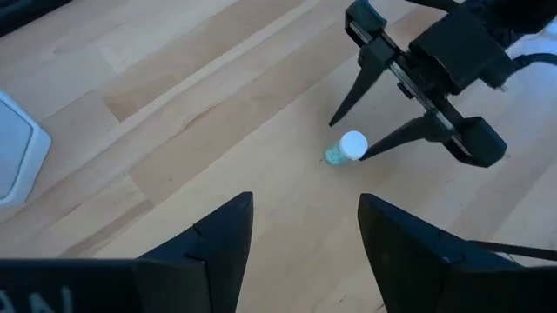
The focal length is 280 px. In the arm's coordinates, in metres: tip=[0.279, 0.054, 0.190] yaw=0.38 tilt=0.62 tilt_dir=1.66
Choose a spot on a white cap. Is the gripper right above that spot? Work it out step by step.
White cap: pixel (352, 144)
Going straight down, the gripper lands at: (254, 220)
Gap right in the image ~ 0.086 m
Gap up in the image ~ 0.070 m
Image right, in the arm's axes = (cos(yaw), sin(yaw)) = (cos(0.38), sin(0.38)) = (0.929, 0.371)
Image up, in the arm's axes = (-sin(yaw), cos(yaw)) = (-0.371, 0.929)
Move = gap right * image right + gap up * image up = 0.086 * (0.929, 0.371) + 0.070 * (-0.371, 0.929) = (0.054, 0.097) m
Goal = tip + move = (0.279, 0.054) + (0.054, 0.097) = (0.333, 0.151) m
Distance to move = sqrt(0.054**2 + 0.097**2) = 0.111 m
Lined up (within 0.02 m)? 0.111 >= 0.02, so no
